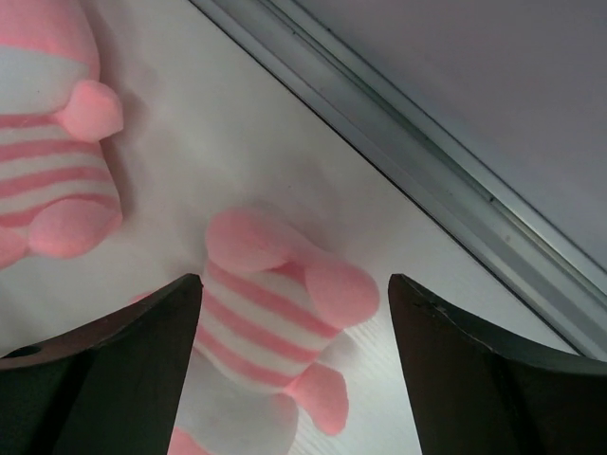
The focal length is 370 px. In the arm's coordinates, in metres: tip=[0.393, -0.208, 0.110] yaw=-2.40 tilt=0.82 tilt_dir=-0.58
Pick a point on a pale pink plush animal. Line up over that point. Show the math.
Pale pink plush animal: pixel (279, 298)
Where the gripper would land: (318, 261)
Gap right in the image ≈ -0.018 m
Gap up in the image ≈ -0.018 m
Image right, in the arm's axes = (cos(yaw), sin(yaw)) = (cos(-2.40), sin(-2.40)) = (-0.737, -0.675)
Image up, in the arm's axes = (-sin(yaw), cos(yaw)) = (0.675, -0.737)
Move = gap right × image right + gap up × image up = -0.018 × (-0.737, -0.675) + (-0.018) × (0.675, -0.737) = (0.001, 0.025) m
Goal = tip + move = (0.393, -0.208) + (0.001, 0.025) = (0.394, -0.183) m
Distance to move = √(0.001² + 0.025²) = 0.025 m
Lined up before moving (within 0.02 m)? 0.025 ≥ 0.02, so no
